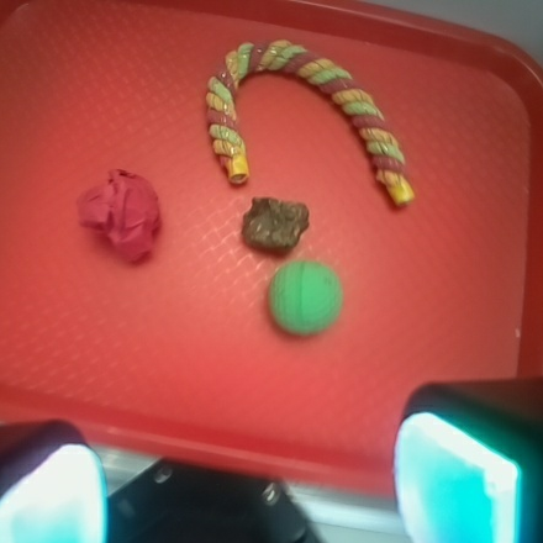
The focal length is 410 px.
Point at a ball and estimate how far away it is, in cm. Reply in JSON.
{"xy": [306, 298], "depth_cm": 20.6}
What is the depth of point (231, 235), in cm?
24.3
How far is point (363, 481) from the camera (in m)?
0.219
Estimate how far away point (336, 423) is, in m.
0.233
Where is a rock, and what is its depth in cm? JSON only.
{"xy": [275, 225], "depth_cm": 22.0}
